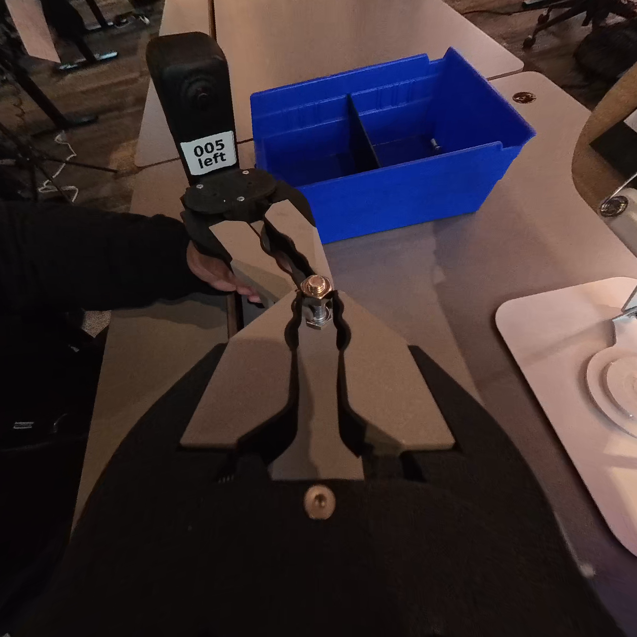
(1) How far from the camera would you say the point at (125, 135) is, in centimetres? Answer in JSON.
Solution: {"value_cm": 205.9}
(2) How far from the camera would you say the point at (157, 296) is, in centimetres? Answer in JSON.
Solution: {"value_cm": 33.9}
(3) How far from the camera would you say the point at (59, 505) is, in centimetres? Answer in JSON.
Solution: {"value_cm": 30.9}
